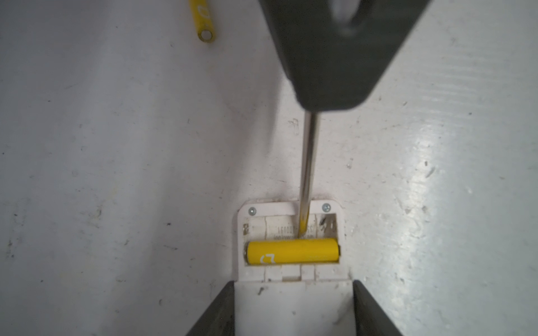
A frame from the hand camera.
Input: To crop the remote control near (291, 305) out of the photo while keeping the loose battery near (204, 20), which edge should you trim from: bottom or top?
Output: bottom
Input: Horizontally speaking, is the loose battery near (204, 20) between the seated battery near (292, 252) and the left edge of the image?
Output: yes
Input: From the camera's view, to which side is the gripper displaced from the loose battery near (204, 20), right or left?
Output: right
